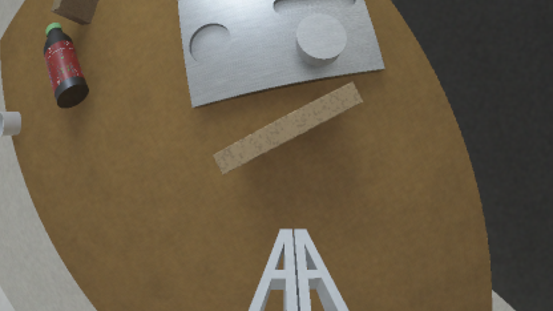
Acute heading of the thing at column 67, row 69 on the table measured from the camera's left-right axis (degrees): 57
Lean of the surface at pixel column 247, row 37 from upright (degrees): 90
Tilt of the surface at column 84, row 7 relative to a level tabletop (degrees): 90
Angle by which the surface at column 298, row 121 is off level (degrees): 0
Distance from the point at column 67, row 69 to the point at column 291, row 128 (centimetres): 31.5
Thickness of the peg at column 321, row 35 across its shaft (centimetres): 4.9
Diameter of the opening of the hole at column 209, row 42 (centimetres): 5.0
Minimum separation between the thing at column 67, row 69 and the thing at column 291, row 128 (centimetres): 23.4
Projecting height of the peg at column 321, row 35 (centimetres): 2.9
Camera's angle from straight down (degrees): 7
